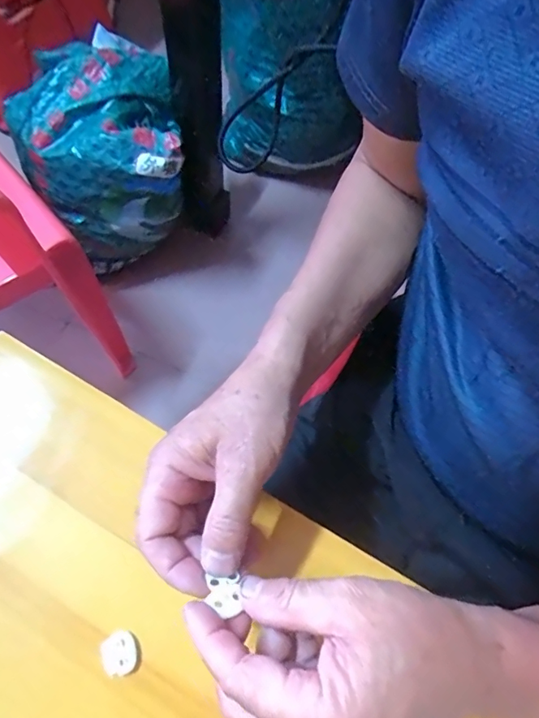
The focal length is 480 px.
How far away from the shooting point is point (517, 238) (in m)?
0.210

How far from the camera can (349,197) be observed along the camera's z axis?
1.214 feet

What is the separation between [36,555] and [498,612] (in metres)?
0.267

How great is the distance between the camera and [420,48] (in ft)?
0.699

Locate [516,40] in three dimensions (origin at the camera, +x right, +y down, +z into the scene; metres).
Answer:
(0.095, -0.122, 0.187)

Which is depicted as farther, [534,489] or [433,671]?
[534,489]

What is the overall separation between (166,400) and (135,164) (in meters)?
0.426

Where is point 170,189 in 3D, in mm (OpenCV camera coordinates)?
(-160, -275, 782)

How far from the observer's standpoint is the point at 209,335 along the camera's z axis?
40.75 inches

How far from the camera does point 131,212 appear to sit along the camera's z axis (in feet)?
2.641

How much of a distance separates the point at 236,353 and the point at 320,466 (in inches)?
25.99

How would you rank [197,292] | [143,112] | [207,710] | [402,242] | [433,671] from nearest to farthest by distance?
[433,671], [207,710], [402,242], [143,112], [197,292]

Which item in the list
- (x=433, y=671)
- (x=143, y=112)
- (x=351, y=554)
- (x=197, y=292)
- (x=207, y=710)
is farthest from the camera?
(x=197, y=292)

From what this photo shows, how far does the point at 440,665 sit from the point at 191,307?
0.869 metres

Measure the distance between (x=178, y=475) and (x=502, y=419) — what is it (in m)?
0.198

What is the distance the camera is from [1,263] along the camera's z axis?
0.601m

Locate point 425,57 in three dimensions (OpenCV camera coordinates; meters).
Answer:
(0.068, -0.132, 0.212)

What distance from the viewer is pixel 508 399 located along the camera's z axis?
11.32 inches

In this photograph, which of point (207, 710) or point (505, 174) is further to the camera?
point (207, 710)

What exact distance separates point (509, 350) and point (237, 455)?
15.9 centimetres

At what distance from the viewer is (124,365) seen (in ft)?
3.006

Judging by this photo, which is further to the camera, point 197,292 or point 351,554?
point 197,292

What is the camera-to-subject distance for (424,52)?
0.695 feet
